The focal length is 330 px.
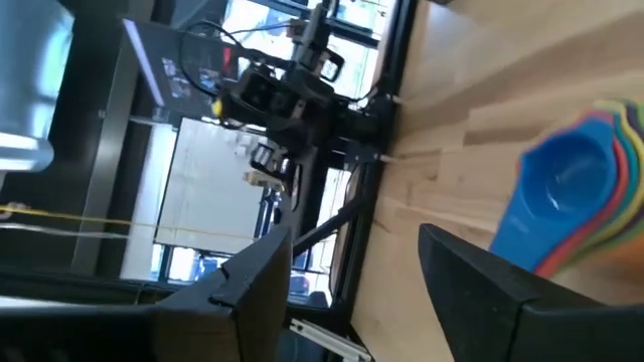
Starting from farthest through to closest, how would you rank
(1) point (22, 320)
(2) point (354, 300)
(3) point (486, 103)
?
(2) point (354, 300), (3) point (486, 103), (1) point (22, 320)

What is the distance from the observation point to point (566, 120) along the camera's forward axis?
0.857ft

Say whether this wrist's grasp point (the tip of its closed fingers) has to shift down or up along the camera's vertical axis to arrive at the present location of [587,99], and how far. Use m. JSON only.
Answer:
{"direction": "up", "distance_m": 0.083}

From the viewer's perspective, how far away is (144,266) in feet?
10.313

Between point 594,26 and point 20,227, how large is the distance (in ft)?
13.523

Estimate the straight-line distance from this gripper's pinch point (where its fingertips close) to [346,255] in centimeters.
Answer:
54.7

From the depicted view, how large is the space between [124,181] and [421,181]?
3.414m

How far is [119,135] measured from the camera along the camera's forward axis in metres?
3.120

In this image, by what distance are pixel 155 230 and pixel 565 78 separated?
3452 millimetres

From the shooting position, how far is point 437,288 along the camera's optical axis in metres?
0.092

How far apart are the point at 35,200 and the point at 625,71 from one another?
4044 mm

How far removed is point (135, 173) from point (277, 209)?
8.085 feet

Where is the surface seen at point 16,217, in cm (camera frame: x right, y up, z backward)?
(-288.3, -32.6, -297.7)

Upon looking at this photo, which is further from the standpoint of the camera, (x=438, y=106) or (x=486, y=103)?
(x=438, y=106)

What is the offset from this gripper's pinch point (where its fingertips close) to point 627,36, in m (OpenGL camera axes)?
(0.202, 0.122, -0.120)

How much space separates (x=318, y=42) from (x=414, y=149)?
0.699 ft

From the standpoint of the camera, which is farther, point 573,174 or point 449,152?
point 449,152

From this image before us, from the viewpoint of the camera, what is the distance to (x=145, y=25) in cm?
98.4

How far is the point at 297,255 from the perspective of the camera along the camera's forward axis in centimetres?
57.1

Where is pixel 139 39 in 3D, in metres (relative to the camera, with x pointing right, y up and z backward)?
(-0.612, 0.464, -1.043)

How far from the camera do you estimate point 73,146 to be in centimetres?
304.9

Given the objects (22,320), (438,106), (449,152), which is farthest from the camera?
(438,106)

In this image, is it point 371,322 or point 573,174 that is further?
point 371,322

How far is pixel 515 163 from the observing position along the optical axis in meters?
0.302

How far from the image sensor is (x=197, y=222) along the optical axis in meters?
3.075

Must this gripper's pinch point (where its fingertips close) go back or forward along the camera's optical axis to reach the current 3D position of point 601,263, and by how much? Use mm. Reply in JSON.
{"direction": "forward", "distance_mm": 105}

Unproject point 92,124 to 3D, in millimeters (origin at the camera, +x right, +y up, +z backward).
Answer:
(-2259, 559, -3079)
